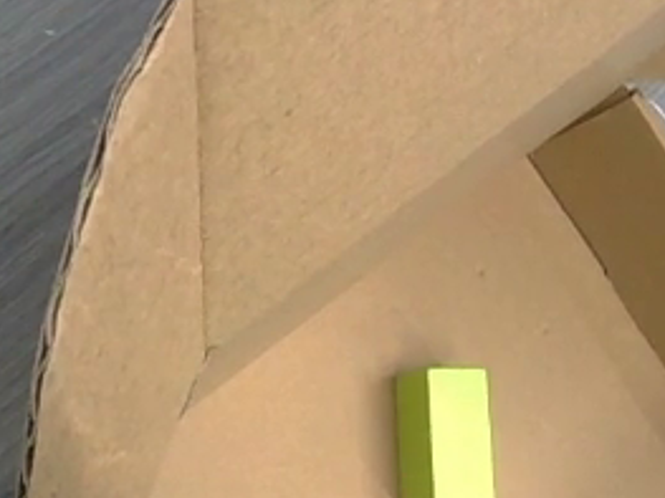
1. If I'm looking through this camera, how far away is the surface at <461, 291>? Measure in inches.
17.4 in
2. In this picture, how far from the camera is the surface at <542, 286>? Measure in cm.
46.0 cm
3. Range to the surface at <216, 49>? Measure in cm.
10.4 cm
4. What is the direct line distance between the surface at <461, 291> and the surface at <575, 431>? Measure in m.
0.072 m
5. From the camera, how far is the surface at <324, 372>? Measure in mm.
410 mm
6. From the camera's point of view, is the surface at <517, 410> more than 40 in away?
No
